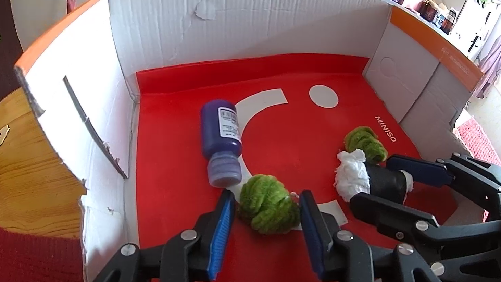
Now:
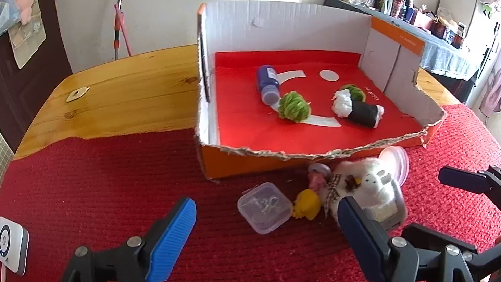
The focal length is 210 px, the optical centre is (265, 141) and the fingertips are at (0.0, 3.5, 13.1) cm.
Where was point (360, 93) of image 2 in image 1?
[379, 148]
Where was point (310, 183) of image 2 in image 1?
out of view
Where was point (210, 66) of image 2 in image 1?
[129, 96]
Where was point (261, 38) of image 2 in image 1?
[212, 38]
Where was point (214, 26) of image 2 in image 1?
[126, 29]
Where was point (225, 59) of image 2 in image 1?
[153, 80]
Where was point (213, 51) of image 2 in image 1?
[131, 71]
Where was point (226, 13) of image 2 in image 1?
[146, 2]
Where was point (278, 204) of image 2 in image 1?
out of view
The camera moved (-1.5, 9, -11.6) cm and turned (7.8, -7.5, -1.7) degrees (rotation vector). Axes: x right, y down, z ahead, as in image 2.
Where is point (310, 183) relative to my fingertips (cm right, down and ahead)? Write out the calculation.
In image 1: out of view, so can't triangulate
Estimated depth ≈ 16.6 cm
Right of the camera = (x - centre x) * depth / focal length = (310 - 265) * 16.6 / 210 = 3.6 cm
Down from the camera = (y - centre y) * depth / focal length = (183 - 141) * 16.6 / 210 = 3.3 cm
Offset = (right, down, depth) - fingertips = (3.6, 3.3, 16.6) - (0.0, 3.5, 13.1) = (3.6, -0.2, 3.5) cm
Between the fingers? no
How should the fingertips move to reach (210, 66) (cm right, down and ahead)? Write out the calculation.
In image 1: (129, 96)
Lens distortion: significant, but it mostly cancels in the depth
With the camera's turn undone = (129, 96) rotated by (-7.8, 7.5, 1.7) degrees = (168, 124)
Parallax in y = 124 - 66 = 58 px
Pixels from centre = 124 - 141 = -17 px
Depth = (focal length * move down - pixels from centre * move ahead) / parallax = (210 * 9 - (-17) * (-11.6)) / 58 = (1890 - 197.2) / 58 = 1692.8 / 58 = 29.2 cm
Right of the camera ≈ -8.3 cm
Down from the camera ≈ -11.2 cm
Offset = (right, down, depth) - fingertips = (-8.3, -11.2, 29.2) - (0.0, 3.5, 13.1) = (-8.3, -14.7, 16.1) cm
Between the fingers? no
